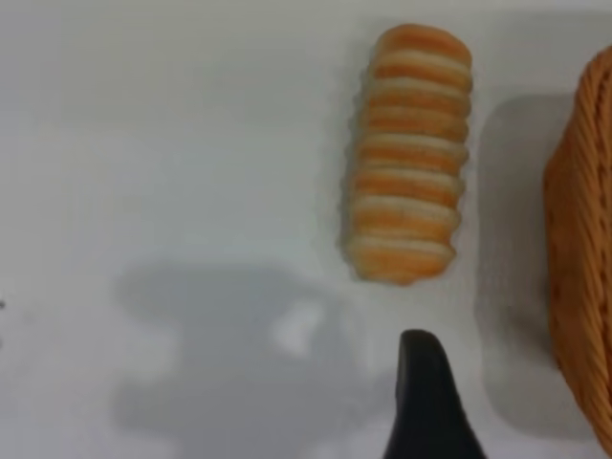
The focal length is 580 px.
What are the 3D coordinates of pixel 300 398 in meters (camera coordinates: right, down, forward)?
(-0.006, 0.088, 0.320)

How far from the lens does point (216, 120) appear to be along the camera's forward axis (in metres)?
0.338

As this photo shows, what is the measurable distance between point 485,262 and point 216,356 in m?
0.166

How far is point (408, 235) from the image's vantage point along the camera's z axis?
0.307 metres

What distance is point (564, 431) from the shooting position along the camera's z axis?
0.340 metres

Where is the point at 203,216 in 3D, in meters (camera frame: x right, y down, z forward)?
(-0.061, -0.011, 0.328)

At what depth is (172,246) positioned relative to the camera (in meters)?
0.323

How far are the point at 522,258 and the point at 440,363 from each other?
0.873ft

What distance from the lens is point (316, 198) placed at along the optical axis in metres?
0.340

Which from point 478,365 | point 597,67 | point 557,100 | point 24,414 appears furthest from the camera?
point 557,100

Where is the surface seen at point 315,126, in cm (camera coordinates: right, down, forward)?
(0.2, -6.5, 34.7)

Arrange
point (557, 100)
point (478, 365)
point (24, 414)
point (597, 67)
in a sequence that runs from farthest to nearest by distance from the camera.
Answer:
1. point (557, 100)
2. point (478, 365)
3. point (24, 414)
4. point (597, 67)

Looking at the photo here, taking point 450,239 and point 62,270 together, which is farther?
point 450,239

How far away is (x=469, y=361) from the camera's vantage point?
0.338 meters

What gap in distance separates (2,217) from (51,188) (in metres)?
0.028

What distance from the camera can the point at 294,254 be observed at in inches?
13.10

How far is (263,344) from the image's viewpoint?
322 mm

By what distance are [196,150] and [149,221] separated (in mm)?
48

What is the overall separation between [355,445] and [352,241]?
0.111 meters

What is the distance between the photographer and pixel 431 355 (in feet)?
0.364

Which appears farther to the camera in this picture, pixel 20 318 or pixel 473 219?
pixel 473 219

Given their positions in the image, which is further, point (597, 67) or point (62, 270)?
point (62, 270)
